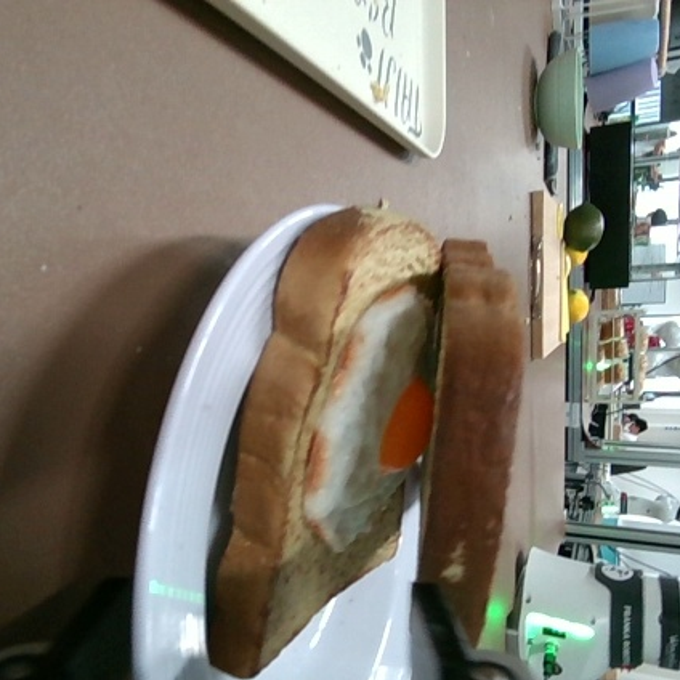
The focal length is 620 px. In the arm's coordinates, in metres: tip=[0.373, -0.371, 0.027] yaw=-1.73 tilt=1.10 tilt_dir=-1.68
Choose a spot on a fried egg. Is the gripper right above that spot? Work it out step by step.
Fried egg: at (355, 435)
Spot straight below the gripper: (163, 604)
Offset right in the image: about 0.031 m
Offset up in the image: about 0.047 m
Image right, in the arm's axes = (cos(yaw), sin(yaw)) = (cos(-1.73), sin(-1.73)) = (-0.159, -0.987)
Image up, in the arm's axes = (-sin(yaw), cos(yaw)) = (0.987, -0.159)
Move = offset right * image right + offset up * image up = 0.031 * (-0.159, -0.987) + 0.047 * (0.987, -0.159) = (0.041, -0.038) m
New position = tip + move = (0.373, -0.371) + (0.041, -0.038) = (0.414, -0.409) m
Distance to move = sqrt(0.041^2 + (-0.038)^2) = 0.056 m
Lined up (within 0.02 m)? 0.056 >= 0.02, so no
